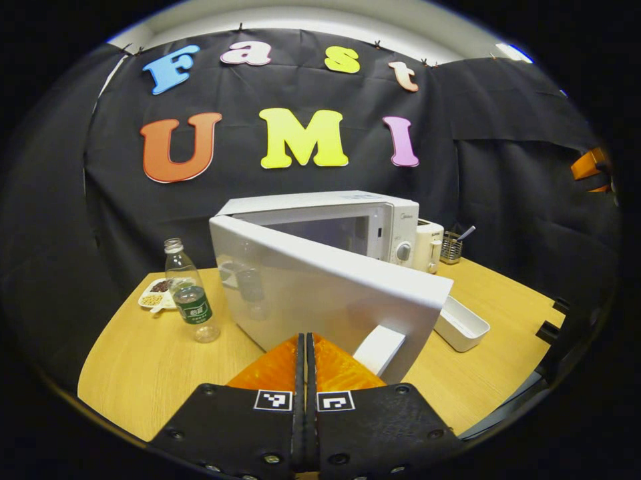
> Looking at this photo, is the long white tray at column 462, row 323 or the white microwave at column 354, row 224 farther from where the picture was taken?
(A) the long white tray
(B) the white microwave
B
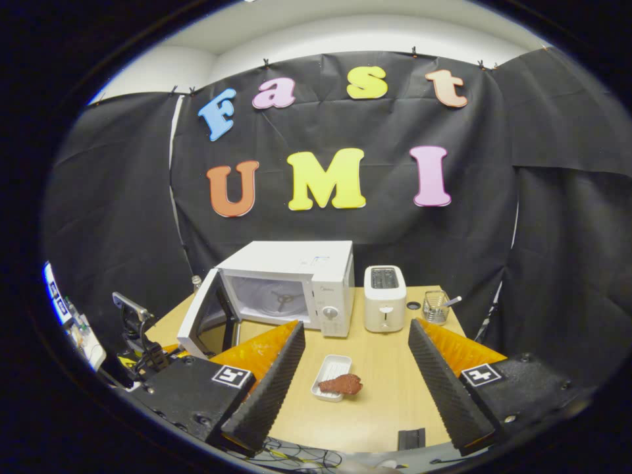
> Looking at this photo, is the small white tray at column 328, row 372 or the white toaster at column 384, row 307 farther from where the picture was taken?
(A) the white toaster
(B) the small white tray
A
